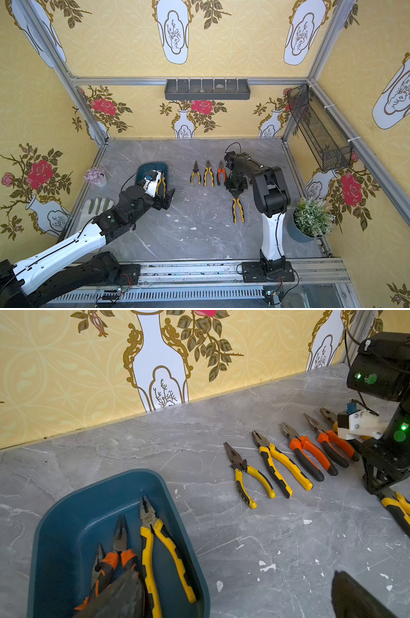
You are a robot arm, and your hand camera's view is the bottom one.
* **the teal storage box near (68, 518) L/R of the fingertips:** left
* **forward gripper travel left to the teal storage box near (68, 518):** 16.4 centimeters
